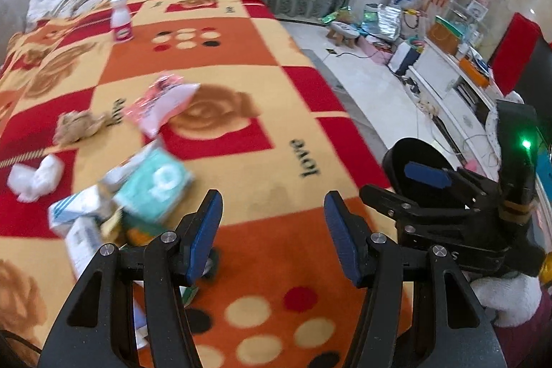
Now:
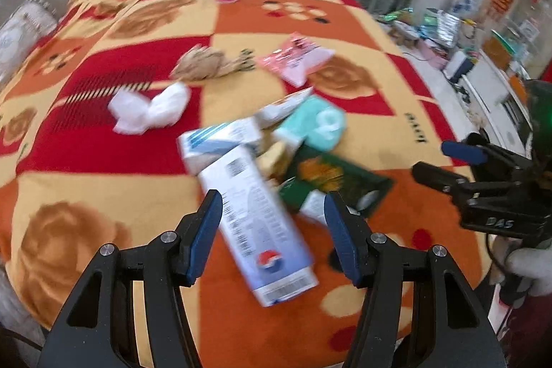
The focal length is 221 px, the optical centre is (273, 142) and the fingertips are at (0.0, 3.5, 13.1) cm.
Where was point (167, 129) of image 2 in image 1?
[50, 196]
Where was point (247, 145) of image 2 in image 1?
[87, 216]
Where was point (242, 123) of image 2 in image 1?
[87, 193]
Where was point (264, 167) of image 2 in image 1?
[104, 235]
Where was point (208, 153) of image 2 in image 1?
[65, 223]
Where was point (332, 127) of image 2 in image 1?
[168, 185]
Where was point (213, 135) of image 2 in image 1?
[68, 206]
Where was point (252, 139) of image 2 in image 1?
[92, 209]
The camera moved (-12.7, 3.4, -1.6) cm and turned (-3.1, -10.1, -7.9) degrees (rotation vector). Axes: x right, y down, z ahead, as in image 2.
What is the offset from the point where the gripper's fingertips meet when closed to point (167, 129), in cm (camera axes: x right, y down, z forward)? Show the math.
Same point in image 1: (50, 196)
Lens distortion: too large to triangulate
Depth ≈ 21.7 cm
Right of the camera ≈ -11.3 cm
Down from the camera ≈ -1.4 cm
From the fingertips = (right, down, depth) - fingertips = (-11.3, -1.4, 21.7) - (0.0, 3.5, 13.1) = (-11.3, -4.9, 8.6) cm
Is that point where the fingertips would close? no
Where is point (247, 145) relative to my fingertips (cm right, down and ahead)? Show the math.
Same point in image 1: (87, 216)
Lens distortion: too large to triangulate
Depth ≈ 19.1 cm
Right of the camera = (x - centre x) * depth / focal length = (247 - 273) * 19.1 / 221 = -2.2 cm
Down from the camera = (y - centre y) * depth / focal length = (145 - 142) * 19.1 / 221 = 0.3 cm
From the fingertips = (right, down, depth) - fingertips = (-2.2, 0.3, 19.1) - (0.0, 3.5, 13.1) = (-2.2, -3.2, 6.0) cm
Is that point where the fingertips would close? no
